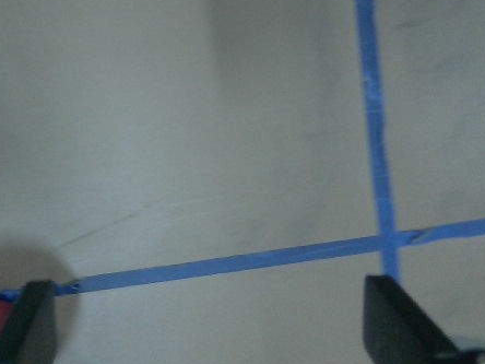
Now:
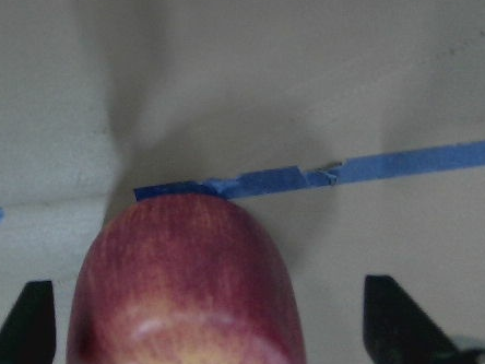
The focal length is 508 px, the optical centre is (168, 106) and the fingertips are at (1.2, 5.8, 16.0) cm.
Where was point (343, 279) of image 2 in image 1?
[96, 356]
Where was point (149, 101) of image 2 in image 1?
out of view
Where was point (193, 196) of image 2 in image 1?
out of view
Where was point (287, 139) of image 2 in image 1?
[46, 265]
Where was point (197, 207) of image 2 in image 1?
out of view
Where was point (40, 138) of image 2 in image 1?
out of view
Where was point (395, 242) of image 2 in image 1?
[124, 330]
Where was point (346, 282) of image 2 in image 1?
[98, 358]
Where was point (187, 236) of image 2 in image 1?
out of view
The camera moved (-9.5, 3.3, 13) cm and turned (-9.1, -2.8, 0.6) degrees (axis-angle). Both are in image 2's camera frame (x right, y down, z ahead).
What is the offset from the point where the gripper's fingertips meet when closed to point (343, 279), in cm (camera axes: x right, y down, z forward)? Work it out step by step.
Match in image 1: (96, 356)
Lens distortion: small
Without the rotation = (96, 356) rotated by (9.1, 2.8, -0.6) degrees = (127, 262)
Shift in x = 127 - 343 = -216 px
Pixels from centre = 127 - 168 = -41 px
Depth = (focal length * move right - pixels from centre * move ahead) / shift = (508 * (-9.5) - (-41) * 13) / (-216) = (-4826 - (-533)) / (-216) = -4293 / (-216) = 19.9 cm
Right of the camera = (x - centre x) * depth / focal length = (343 - 168) * 19.9 / 508 = 6.9 cm
Down from the camera = (y - centre y) * depth / focal length = (279 - 106) * 19.9 / 508 = 6.8 cm
Offset = (right, down, depth) - fingertips = (6.9, 6.8, 19.9) - (1.2, 5.8, 16.0) = (5.7, 1.0, 3.9) cm
Would closing now pinch that exact spot? no
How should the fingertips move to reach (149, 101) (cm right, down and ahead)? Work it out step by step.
Match in image 1: out of view, so can't triangulate
Depth: about 17.1 cm
Right of the camera = (x - centre x) * depth / focal length = (149 - 168) * 17.1 / 508 = -0.6 cm
Down from the camera = (y - centre y) * depth / focal length = (101 - 106) * 17.1 / 508 = -0.2 cm
Offset = (right, down, depth) - fingertips = (-0.6, -0.2, 17.1) - (1.2, 5.8, 16.0) = (-1.8, -6.0, 1.1) cm
Would closing now pinch that exact spot? no
